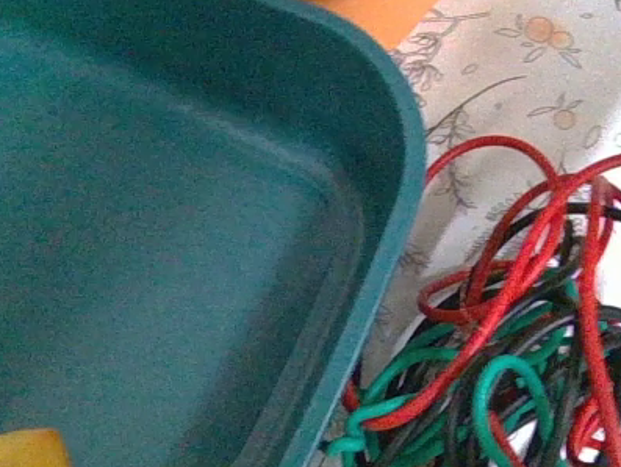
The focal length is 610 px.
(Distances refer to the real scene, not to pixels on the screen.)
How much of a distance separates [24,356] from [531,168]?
0.614 feet

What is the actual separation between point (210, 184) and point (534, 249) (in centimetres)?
12.2

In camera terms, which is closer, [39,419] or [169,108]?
[39,419]

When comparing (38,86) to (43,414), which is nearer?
(43,414)

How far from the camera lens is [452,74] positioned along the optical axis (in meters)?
0.236

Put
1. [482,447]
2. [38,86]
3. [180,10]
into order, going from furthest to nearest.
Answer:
1. [38,86]
2. [180,10]
3. [482,447]

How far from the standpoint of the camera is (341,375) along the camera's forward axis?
0.440 feet

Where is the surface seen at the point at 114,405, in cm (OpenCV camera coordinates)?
(-6.2, 5.5, 19.9)

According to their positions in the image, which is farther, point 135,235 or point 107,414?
point 135,235

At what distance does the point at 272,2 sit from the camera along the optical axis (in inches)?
6.73

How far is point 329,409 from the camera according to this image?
132mm

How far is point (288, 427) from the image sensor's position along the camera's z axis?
0.184 m

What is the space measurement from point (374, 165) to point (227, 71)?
2.33 inches

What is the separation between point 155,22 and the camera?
0.196 meters

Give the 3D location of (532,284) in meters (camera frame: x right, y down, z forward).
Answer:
(0.054, 0.012, 0.143)

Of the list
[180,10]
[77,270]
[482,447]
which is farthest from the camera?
[77,270]

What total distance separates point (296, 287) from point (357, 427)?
0.256 ft

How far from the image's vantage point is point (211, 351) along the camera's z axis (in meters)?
0.203

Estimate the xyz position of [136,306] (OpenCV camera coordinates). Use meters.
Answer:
(-0.058, 0.024, 0.210)

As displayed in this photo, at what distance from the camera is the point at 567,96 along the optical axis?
229 millimetres

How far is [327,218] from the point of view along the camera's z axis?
0.708 feet

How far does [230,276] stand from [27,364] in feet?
0.234

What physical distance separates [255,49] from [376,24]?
0.142 ft
